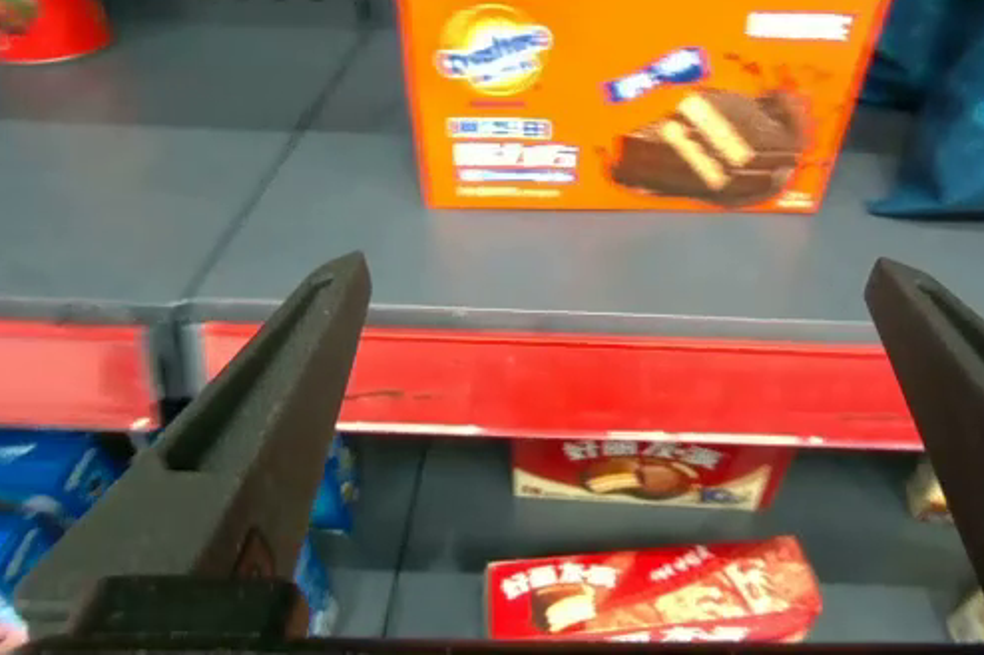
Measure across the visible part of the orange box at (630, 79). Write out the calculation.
Physical size ~ 17.1 cm
Edges: (406, 74), (858, 85)
Size in the image = sqrt((858 - 406)**2 + (85 - 74)**2) = 452 px
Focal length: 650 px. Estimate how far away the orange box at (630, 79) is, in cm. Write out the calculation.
Distance = focal length * physical size / size in the image = 650 * 17.1 / 452 = 24.6 cm
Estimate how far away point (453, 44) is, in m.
0.233
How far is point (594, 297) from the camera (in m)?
0.239
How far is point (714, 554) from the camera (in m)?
0.517
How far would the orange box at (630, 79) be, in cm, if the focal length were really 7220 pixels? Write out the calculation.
Distance = focal length * physical size / size in the image = 7220 * 17.1 / 452 = 273.1 cm
